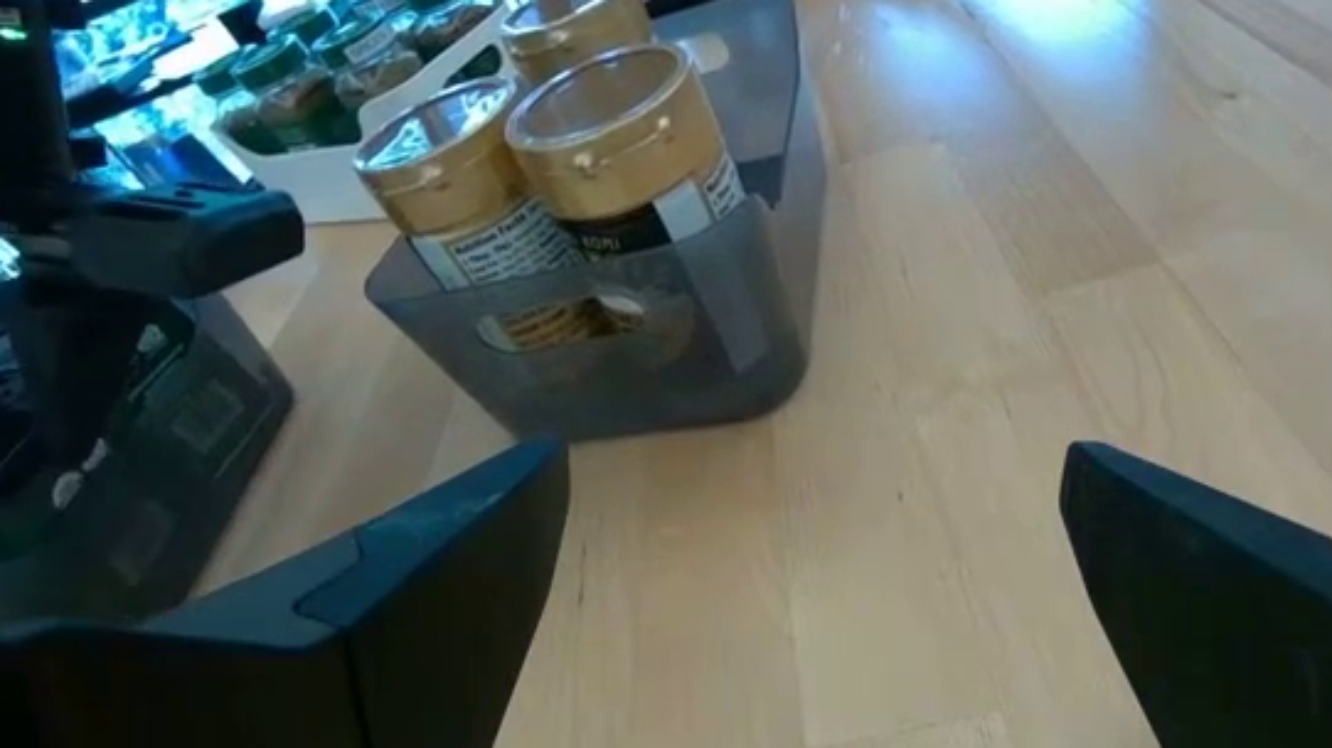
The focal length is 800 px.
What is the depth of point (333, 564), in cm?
6.8
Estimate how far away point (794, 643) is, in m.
0.208
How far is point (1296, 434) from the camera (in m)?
0.205
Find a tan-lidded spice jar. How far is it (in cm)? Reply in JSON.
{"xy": [582, 20], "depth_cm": 29.4}
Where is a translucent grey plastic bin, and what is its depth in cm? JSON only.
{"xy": [707, 367], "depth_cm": 25.7}
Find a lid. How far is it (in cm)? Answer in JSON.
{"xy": [276, 60], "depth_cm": 46.9}
